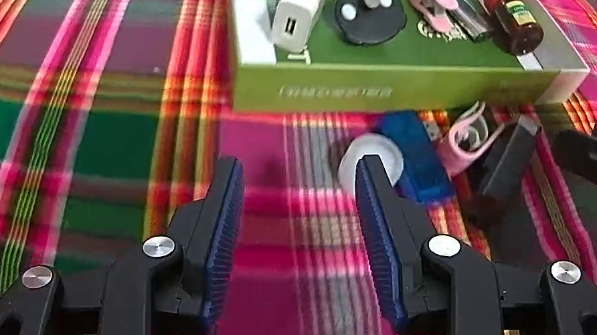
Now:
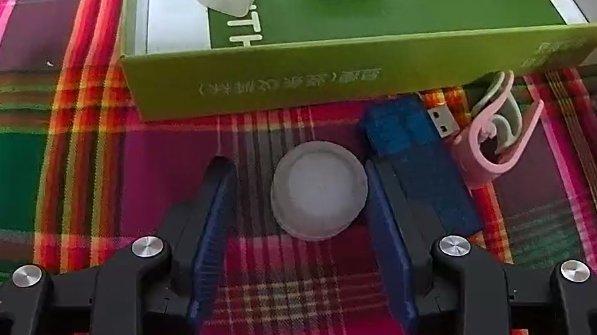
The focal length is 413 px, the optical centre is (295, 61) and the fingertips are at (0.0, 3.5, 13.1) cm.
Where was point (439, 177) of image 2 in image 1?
[428, 165]
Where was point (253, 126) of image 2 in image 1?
[307, 121]
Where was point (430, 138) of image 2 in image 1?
[422, 139]
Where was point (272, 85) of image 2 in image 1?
[325, 93]
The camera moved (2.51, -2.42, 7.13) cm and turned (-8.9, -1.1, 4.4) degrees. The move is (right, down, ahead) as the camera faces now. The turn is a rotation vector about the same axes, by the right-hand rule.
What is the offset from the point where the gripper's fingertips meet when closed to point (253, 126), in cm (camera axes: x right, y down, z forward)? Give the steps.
In image 1: (307, 121)
Lens distortion: small
With the camera's turn undone = (307, 121) rotated by (8.9, 1.1, -4.4) degrees = (317, 55)
Parallax in y = 55 - 126 = -71 px
Pixels from centre = 55 - 61 = -6 px
Depth = (focal length * move down - pixels from centre * move ahead) / parallax = (413 * (-2.42) - (-6) * 7.13) / (-71) = (-999.46 - (-42.78)) / (-71) = -956.68 / (-71) = 13.5 cm
Right of the camera = (x - centre x) * depth / focal length = (253 - 295) * 13.5 / 413 = -1.4 cm
Down from the camera = (y - centre y) * depth / focal length = (126 - 61) * 13.5 / 413 = 2.1 cm
From the fingertips = (right, down, depth) - fingertips = (-1.4, 2.1, 13.5) - (0.0, 3.5, 13.1) = (-1.4, -1.4, 0.4) cm
Between the fingers? maybe
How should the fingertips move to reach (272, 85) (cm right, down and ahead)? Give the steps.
In image 1: (325, 93)
Lens distortion: small
With the camera's turn undone = (325, 93) rotated by (8.9, 1.1, -4.4) degrees = (333, 26)
Parallax in x = 333 - 272 = 61 px
Pixels from centre = 333 - 295 = 38 px
Depth = (focal length * move right - pixels from centre * move ahead) / parallax = (413 * 2.51 - 38 * 7.13) / 61 = (1036.63 - 270.94) / 61 = 765.69 / 61 = 12.6 cm
Right of the camera = (x - centre x) * depth / focal length = (272 - 295) * 12.6 / 413 = -0.7 cm
Down from the camera = (y - centre y) * depth / focal length = (85 - 61) * 12.6 / 413 = 0.7 cm
From the fingertips = (right, down, depth) - fingertips = (-0.7, 0.7, 12.6) - (0.0, 3.5, 13.1) = (-0.7, -2.8, -0.5) cm
Between the fingers? no
